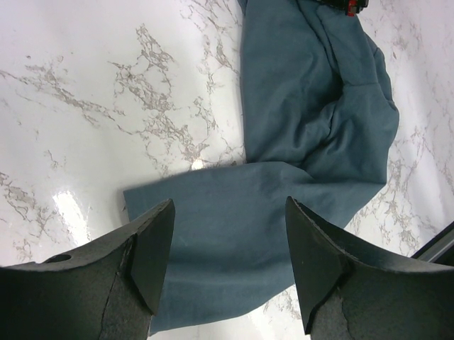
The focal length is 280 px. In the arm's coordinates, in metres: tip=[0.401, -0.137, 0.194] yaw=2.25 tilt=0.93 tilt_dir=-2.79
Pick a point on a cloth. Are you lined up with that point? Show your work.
Cloth: pixel (320, 113)
Going straight down, the gripper lands at: (167, 185)
Error right in the image ~ 0.187 m
Error up in the image ~ 0.088 m
Image right, in the arm's axes = (cos(yaw), sin(yaw)) = (cos(2.25), sin(2.25)) = (-0.628, 0.778)
Image up, in the arm's axes = (-sin(yaw), cos(yaw)) = (-0.778, -0.628)
Move = error right * image right + error up * image up = 0.187 * (-0.628, 0.778) + 0.088 * (-0.778, -0.628) = (-0.186, 0.090) m
New position = tip + move = (0.401, -0.137) + (-0.186, 0.090) = (0.215, -0.047) m
Length of the move = sqrt((-0.186)**2 + 0.090**2) = 0.207 m
Lined up (within 0.02 m)? 0.207 >= 0.02, so no
